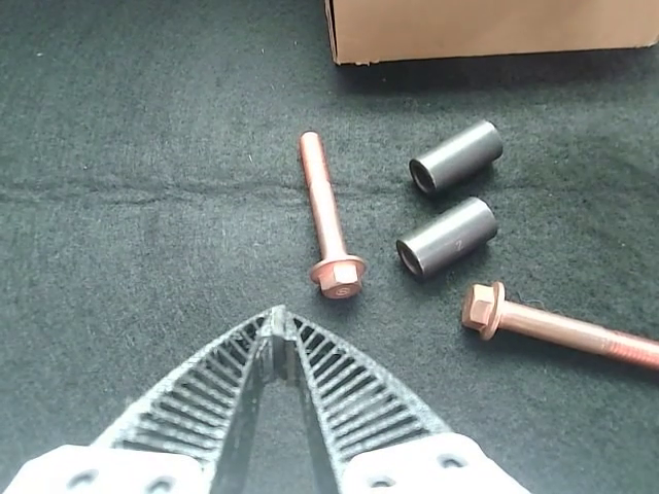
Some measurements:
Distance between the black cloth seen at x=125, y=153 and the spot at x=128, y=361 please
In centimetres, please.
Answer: Approx. 8.8 cm
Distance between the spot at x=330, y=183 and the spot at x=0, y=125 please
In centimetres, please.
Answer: Approx. 15.4 cm
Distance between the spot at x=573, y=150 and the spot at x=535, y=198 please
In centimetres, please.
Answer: Approx. 2.6 cm
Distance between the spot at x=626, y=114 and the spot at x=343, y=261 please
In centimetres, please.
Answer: Approx. 12.8 cm
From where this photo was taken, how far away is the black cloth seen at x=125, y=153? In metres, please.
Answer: Approx. 0.197 m
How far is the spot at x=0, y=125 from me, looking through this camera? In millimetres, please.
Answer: Approx. 209 mm
